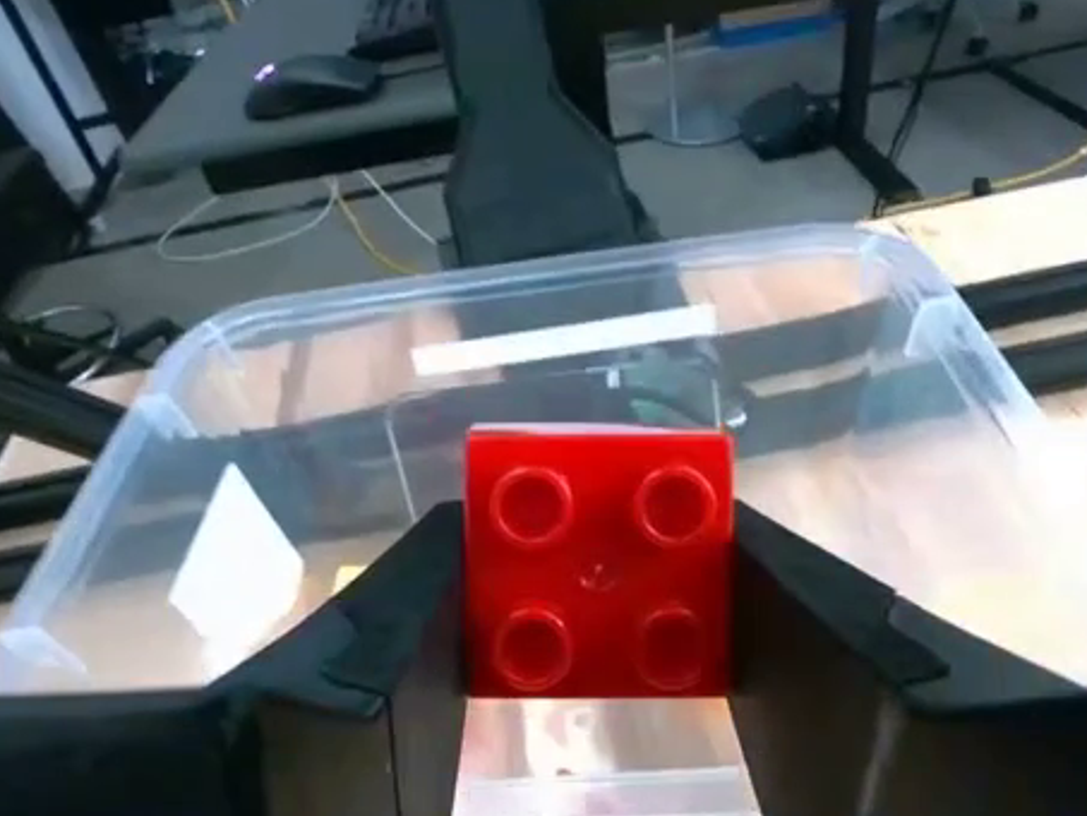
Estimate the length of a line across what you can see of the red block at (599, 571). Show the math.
Actual size ≈ 3.1 cm
Endpoints: (599, 428), (599, 697)
Size in pixels = 697 − 428 = 269 px
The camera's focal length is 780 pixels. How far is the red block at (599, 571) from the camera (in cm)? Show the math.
Depth = focal length × actual size ÷ size in pixels = 780 × 3.1 ÷ 269 = 9.0 cm
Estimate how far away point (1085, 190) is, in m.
0.51
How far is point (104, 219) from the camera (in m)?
2.86
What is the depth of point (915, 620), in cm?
7.0
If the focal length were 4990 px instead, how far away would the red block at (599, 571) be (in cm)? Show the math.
Depth = focal length × actual size ÷ size in pixels = 4990 × 3.1 ÷ 269 = 57.5 cm
